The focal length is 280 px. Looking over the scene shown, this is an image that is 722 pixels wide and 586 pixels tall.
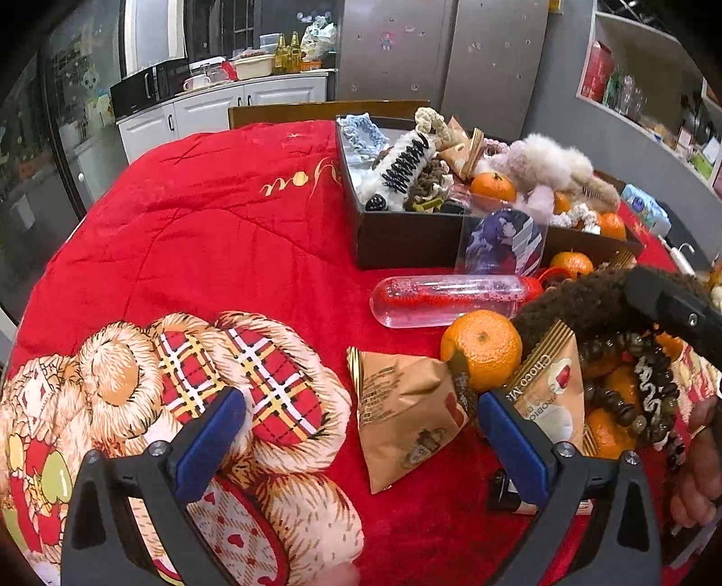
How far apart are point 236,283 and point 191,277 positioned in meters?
0.034

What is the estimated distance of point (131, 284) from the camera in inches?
5.50

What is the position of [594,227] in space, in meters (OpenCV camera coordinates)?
(0.206, -0.074, 0.174)

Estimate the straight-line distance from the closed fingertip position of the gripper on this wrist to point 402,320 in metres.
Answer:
0.036

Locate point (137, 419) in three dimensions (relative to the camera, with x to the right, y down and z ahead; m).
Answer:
(-0.107, 0.052, 0.092)

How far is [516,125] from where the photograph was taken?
3.185 feet

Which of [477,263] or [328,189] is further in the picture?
[328,189]

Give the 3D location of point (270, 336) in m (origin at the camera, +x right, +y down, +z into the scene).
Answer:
(-0.044, 0.012, 0.128)

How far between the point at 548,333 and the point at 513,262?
60mm

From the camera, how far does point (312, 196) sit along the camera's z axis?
0.204m

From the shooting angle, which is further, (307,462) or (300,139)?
(300,139)

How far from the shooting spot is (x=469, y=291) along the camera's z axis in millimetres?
130

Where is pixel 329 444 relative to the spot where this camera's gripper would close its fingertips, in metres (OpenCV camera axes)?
(-0.013, 0.018, -0.031)

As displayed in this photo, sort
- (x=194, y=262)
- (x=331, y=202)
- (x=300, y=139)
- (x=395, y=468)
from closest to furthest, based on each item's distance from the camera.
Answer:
(x=395, y=468)
(x=194, y=262)
(x=331, y=202)
(x=300, y=139)

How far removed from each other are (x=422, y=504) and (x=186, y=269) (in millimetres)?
181

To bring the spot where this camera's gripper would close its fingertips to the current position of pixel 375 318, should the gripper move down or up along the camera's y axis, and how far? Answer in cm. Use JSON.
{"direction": "up", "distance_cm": 3.1}

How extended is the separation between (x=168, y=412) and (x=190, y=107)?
1.697 m

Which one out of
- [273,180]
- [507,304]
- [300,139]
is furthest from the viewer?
[300,139]

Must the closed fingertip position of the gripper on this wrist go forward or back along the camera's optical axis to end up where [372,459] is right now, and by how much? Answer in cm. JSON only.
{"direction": "back", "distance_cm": 4.2}

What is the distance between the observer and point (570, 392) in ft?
0.277

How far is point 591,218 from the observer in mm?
173

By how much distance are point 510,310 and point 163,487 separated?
16.3 cm

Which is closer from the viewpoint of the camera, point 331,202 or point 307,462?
point 307,462

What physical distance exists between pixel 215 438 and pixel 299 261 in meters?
0.111

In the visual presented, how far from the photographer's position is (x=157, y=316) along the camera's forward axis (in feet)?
0.419

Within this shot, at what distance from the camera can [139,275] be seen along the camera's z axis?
145 mm

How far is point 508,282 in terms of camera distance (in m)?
0.135
